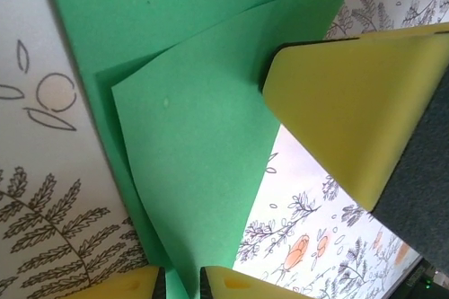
- State the lateral offset of the sheet @ 199,107 with respect to the gripper tips.
- right by 0.4 cm
- in my own camera frame should I move up or down so I'm pointing straight at the sheet @ 199,107
A: down
B: up
- B
- how far do I still have to push forward to be even with the sheet @ 199,107
- 1.3 cm
